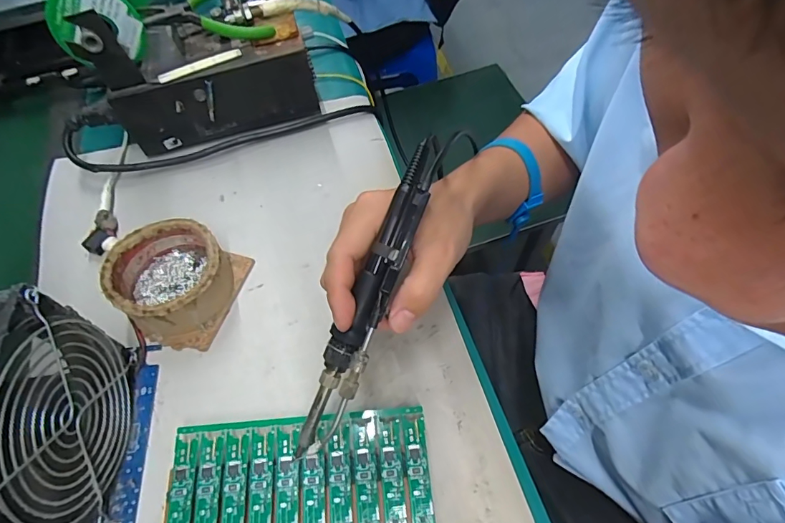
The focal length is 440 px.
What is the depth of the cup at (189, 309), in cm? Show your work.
Endpoints: (107, 251), (226, 317)
Physical size ≈ 10.7 cm
Size in pixels = √((226 − 107)² + (317 − 251)²) = 136 px
Distance from the camera = focal length × physical size ÷ size in pixels = 440 × 10.7 ÷ 136 = 34.6 cm
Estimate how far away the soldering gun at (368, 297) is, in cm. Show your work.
Endpoints: (432, 137), (305, 454)
Physical size ≈ 21.7 cm
Size in pixels = √((432 − 305)² + (454 − 137)²) = 341 px
Distance from the camera = focal length × physical size ÷ size in pixels = 440 × 21.7 ÷ 341 = 28.0 cm
